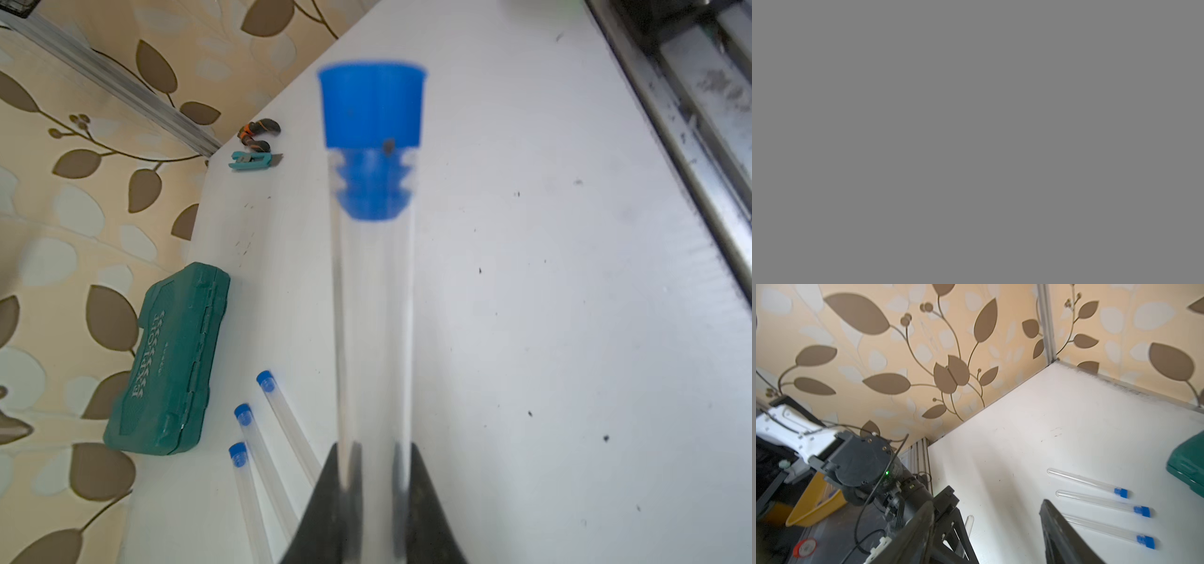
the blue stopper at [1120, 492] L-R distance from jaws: right 11 inches
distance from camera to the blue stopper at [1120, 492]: 13 inches
